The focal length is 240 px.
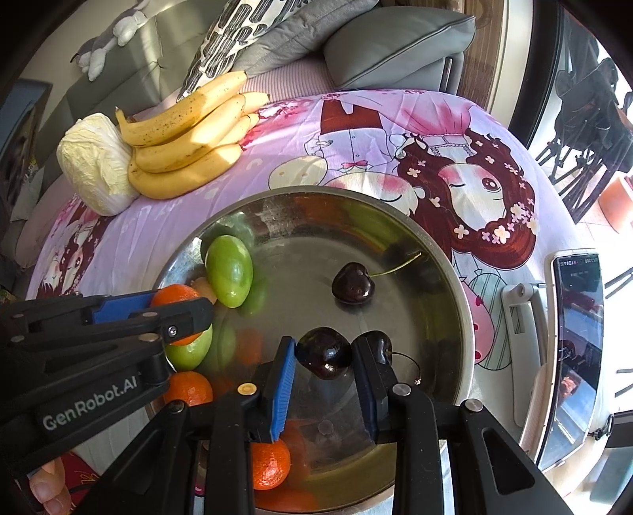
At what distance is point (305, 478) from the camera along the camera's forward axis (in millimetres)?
119

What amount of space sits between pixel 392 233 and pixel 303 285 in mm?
76

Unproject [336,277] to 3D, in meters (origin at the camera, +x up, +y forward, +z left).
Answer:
(0.002, 0.167, -0.010)

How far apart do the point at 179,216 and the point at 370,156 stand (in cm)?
22.3

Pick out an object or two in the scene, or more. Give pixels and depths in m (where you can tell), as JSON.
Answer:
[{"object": "stand", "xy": [525, 350]}, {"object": "dark cherry", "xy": [325, 353], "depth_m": 0.111}]

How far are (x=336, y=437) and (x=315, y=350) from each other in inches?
2.90

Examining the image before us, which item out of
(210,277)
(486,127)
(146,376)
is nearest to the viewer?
(146,376)

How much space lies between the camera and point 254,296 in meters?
0.186

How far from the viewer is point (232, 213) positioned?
0.613 ft

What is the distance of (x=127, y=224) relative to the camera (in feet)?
0.833

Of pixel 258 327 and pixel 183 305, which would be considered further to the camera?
pixel 258 327

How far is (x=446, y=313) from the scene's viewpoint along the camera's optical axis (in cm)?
13.3

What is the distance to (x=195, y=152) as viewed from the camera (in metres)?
0.229

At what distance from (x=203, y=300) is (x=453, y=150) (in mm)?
284

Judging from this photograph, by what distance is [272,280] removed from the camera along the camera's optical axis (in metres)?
0.189

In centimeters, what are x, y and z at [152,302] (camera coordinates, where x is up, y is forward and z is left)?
(-1.4, 12.4, 10.4)

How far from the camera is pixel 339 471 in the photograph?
120mm

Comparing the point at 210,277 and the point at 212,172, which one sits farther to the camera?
the point at 212,172
